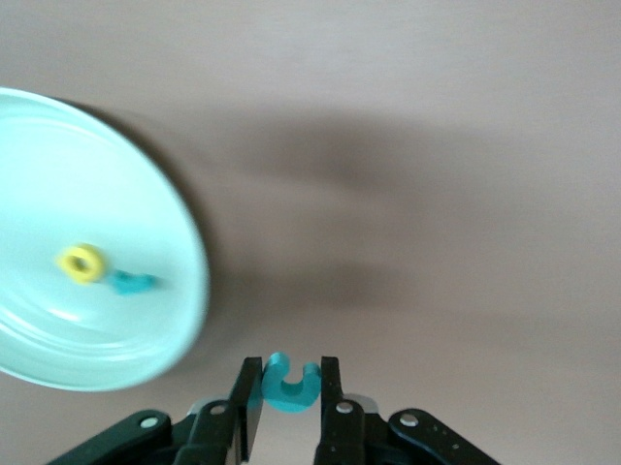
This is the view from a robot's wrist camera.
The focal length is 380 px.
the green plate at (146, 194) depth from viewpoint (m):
0.221
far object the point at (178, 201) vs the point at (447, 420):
point at (447, 420)
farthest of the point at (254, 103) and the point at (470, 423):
point at (470, 423)
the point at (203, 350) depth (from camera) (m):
0.274
